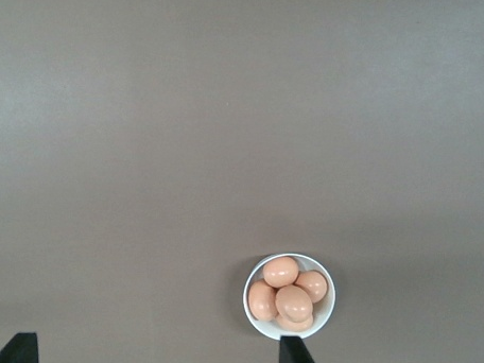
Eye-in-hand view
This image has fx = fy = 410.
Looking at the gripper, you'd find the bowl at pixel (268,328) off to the right in this shot.
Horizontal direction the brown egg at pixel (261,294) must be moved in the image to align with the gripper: left.
